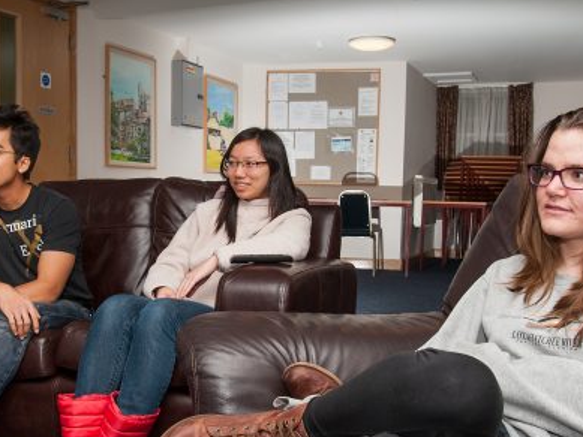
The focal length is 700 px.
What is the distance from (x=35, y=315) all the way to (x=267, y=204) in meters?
0.88

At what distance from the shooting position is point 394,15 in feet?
20.6

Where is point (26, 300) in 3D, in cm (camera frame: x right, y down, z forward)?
(-78, 24, 198)

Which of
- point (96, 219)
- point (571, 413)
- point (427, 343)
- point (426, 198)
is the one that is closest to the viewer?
point (571, 413)

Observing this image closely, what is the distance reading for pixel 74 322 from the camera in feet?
6.96

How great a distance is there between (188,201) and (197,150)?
4770 mm

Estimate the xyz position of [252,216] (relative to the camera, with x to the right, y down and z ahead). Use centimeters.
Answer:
(-14, -1, 243)

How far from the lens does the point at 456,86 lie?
10193 millimetres

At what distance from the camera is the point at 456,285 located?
1.77 m

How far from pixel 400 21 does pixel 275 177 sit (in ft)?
14.8

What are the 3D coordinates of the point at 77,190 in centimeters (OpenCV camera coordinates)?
(-86, -11, 273)

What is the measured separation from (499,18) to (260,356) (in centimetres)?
567

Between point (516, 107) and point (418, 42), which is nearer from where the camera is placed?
point (418, 42)

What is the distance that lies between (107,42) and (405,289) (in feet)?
11.3

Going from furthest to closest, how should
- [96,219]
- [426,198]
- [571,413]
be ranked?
[426,198] > [96,219] > [571,413]

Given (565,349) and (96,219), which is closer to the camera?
(565,349)

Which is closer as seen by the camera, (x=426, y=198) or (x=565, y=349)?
(x=565, y=349)

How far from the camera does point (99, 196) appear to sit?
8.82 ft

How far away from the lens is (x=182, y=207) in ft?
8.84

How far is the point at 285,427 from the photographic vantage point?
1.23 meters

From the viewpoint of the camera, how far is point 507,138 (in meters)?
10.0

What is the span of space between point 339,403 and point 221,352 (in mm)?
420

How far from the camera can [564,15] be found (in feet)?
20.9
